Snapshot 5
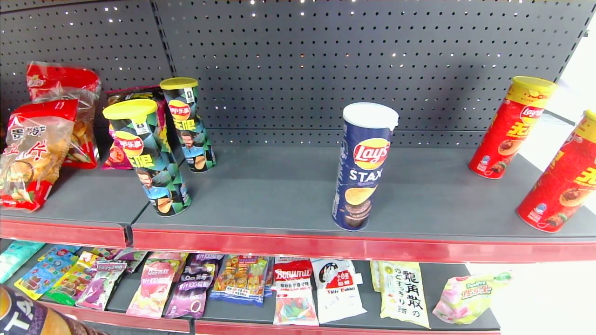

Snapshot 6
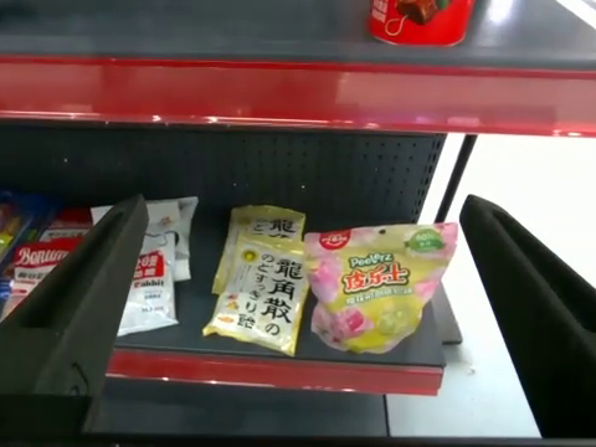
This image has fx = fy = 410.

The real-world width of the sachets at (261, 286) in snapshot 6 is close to 12.4 cm.
